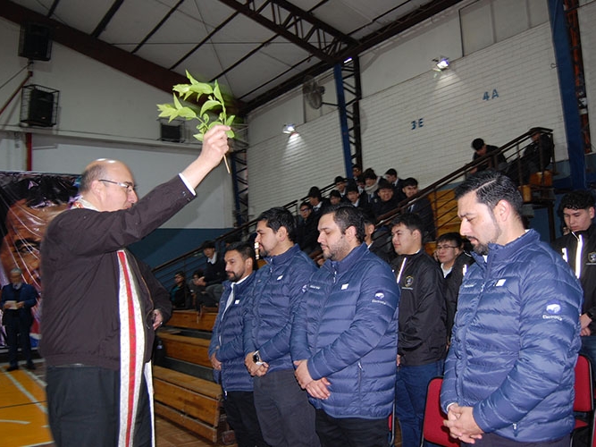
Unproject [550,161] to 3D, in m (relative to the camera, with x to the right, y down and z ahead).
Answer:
(4.19, -1.03, 7.75)

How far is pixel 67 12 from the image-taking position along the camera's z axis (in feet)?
39.7

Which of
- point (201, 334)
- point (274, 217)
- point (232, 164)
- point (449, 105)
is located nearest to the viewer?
point (274, 217)

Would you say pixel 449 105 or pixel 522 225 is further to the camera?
pixel 449 105

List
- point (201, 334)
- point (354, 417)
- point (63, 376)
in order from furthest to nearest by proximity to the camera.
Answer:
point (201, 334) > point (354, 417) > point (63, 376)

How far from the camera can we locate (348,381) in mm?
2365

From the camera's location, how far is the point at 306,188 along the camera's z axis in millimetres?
12990

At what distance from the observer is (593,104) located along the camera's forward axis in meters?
7.39

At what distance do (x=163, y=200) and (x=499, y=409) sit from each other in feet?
4.52

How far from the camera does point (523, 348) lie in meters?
1.66

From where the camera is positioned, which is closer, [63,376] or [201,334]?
[63,376]

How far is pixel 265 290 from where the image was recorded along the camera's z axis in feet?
10.6

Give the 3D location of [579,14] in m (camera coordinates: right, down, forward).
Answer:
(4.54, -3.37, 7.54)

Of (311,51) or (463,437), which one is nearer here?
(463,437)

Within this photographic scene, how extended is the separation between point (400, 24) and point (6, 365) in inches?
411

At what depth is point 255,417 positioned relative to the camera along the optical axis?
3355 millimetres

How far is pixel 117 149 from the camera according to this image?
44.0 feet

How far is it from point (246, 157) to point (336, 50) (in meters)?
5.28

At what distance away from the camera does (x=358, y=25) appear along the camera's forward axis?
35.1 ft

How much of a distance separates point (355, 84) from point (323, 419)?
10.1m

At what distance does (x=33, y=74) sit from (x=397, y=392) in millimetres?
12422

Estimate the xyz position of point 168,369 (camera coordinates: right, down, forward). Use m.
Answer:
(-1.70, 1.91, 6.21)

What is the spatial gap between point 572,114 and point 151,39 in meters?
10.3
